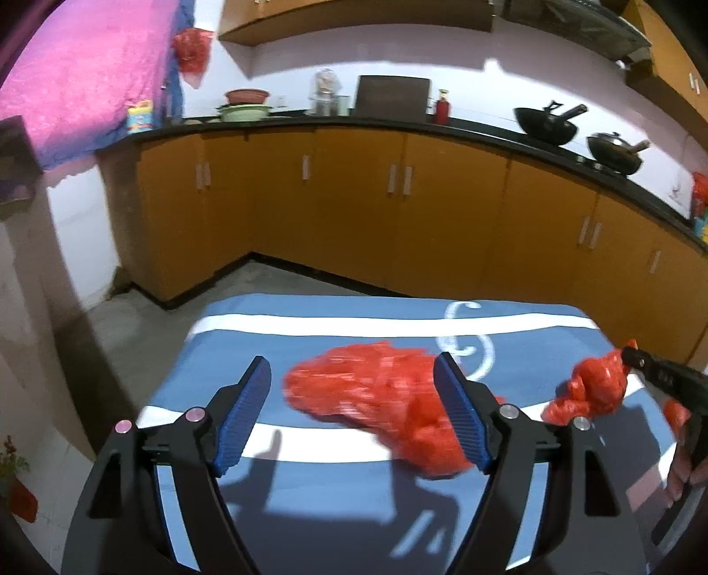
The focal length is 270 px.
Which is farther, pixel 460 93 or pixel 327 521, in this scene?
pixel 460 93

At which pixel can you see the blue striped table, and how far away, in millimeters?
(336,500), 135 millimeters

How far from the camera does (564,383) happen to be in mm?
215

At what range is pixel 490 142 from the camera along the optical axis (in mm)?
753

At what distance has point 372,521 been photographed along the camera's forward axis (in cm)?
12.2

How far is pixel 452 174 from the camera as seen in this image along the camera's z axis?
86.5 centimetres

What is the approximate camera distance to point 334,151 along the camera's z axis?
99.6 centimetres

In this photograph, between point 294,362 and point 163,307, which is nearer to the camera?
point 294,362

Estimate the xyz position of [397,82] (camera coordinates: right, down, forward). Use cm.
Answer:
(24.3, -113.1, 118.0)

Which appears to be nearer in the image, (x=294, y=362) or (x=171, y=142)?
(x=294, y=362)

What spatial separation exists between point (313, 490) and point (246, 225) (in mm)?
1363

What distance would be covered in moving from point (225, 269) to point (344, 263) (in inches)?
25.59

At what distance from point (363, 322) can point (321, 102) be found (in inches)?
55.80

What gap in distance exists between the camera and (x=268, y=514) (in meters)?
0.119

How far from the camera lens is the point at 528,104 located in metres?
0.977

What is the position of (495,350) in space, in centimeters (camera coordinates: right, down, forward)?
(15.5, 6.9, 26.4)

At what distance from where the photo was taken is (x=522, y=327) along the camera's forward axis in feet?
0.972

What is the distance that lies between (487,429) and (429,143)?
0.984 m

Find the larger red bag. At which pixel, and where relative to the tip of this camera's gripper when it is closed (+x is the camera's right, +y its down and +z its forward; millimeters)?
(376, 403), offset (15, 40, 35)
